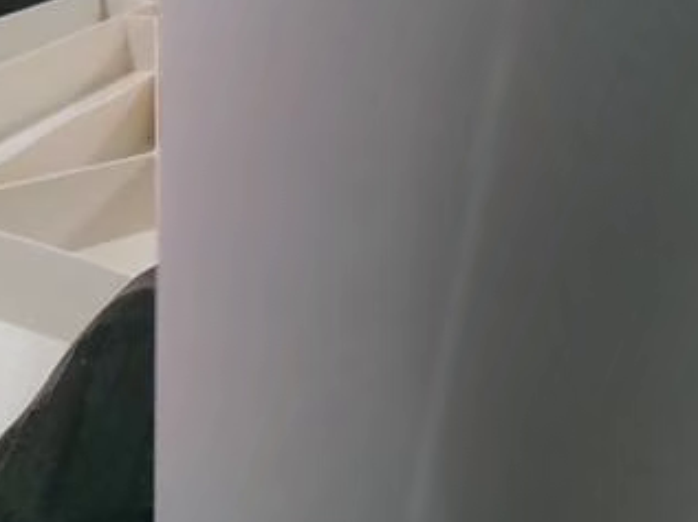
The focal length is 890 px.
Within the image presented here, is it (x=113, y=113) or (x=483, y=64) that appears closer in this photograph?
(x=483, y=64)

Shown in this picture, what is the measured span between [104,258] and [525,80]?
0.299m

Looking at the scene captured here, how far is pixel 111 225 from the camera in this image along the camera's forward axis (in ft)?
1.094

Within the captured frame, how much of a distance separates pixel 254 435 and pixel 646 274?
2.5 centimetres

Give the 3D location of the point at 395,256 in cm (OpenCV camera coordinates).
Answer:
(0.2, 0.0, 4.8)

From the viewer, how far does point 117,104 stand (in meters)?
0.398

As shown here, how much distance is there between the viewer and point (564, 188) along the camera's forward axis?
45 mm

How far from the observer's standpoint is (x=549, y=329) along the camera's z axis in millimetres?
48

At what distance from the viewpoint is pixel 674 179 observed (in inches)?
1.73

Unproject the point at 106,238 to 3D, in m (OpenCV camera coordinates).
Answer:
(-0.093, -0.009, 0.332)

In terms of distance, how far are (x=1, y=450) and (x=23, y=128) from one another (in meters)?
0.387

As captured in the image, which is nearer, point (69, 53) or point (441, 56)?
point (441, 56)

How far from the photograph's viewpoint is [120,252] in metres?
0.329

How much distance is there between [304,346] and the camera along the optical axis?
0.052 meters

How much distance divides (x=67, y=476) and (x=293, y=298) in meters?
0.024

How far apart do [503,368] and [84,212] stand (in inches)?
11.81

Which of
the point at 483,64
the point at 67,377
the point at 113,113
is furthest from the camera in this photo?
the point at 113,113

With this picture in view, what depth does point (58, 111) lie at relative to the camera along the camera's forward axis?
447mm

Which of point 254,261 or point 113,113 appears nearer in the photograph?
point 254,261

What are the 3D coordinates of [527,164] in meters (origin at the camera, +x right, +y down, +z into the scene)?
(0.009, -0.005, 0.044)

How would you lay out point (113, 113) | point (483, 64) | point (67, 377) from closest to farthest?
point (483, 64) < point (67, 377) < point (113, 113)

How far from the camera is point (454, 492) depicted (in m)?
0.053
